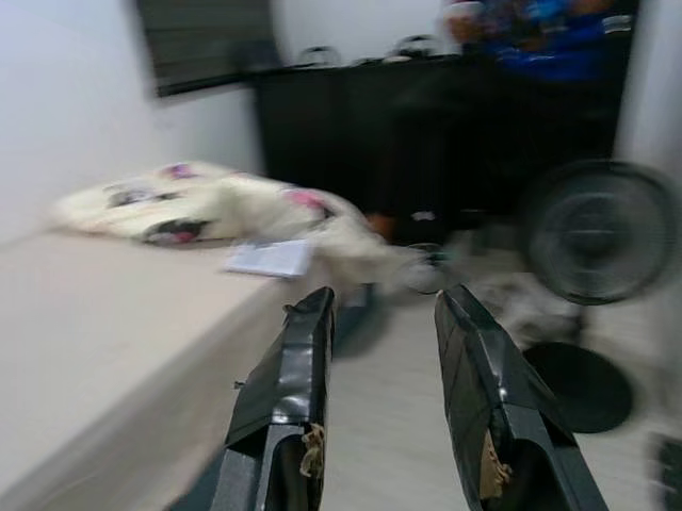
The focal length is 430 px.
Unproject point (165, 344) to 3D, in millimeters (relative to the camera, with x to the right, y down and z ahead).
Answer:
(-335, 181, 830)

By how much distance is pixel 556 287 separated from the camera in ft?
3.346

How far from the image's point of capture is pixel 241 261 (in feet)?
3.447

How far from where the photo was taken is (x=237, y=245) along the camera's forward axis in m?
1.113

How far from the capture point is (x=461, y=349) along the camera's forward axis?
0.084 meters

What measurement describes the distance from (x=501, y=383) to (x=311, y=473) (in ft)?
0.109

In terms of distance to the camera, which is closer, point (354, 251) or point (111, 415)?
point (111, 415)

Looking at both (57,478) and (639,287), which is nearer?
(57,478)

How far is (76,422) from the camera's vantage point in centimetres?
68.2

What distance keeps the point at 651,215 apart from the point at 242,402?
3.574 ft

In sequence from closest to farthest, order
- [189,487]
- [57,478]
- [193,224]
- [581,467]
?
1. [581,467]
2. [57,478]
3. [189,487]
4. [193,224]

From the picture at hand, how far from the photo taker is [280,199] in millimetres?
1079

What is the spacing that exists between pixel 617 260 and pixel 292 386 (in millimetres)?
1082

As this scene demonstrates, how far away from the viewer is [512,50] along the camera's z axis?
1168 mm

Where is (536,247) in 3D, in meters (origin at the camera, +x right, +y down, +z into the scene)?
(0.475, -0.006, 1.052)

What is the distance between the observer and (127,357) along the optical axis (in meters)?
0.804

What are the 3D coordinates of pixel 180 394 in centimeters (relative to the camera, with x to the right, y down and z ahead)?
(-30.3, 27.3, 82.0)

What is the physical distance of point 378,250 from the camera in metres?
1.209

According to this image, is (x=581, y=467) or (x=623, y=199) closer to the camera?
(x=581, y=467)

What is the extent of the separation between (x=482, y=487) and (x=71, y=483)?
0.798m

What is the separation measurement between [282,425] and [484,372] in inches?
1.37

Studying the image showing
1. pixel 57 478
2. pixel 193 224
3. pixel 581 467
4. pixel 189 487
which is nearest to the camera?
pixel 581 467

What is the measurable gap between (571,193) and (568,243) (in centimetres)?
11.7
